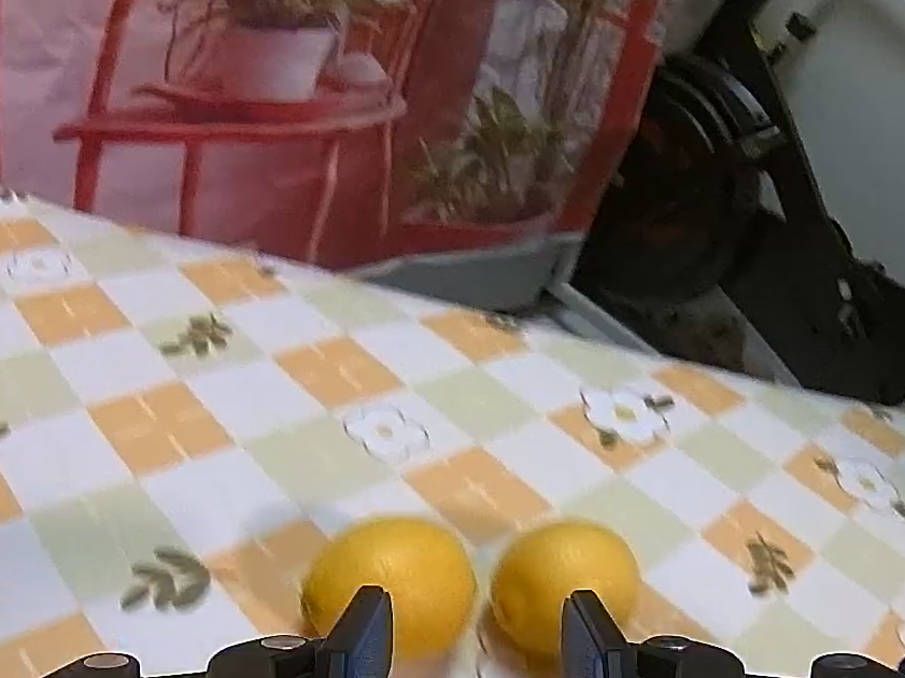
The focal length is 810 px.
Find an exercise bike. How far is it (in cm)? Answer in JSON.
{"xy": [689, 222], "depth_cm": 138.2}
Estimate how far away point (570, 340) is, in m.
0.539
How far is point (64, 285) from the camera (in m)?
0.431
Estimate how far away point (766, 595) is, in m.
0.386
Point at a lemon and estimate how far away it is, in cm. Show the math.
Location: (413, 556)
Edges: (316, 559), (472, 608)
Span in the image = √((472 - 316)² + (608 - 559)²) = 164 px
Real span ≈ 5.9 cm
Depth = focal length · real span / span in the image = 810 · 5.9 / 164 = 29.1 cm
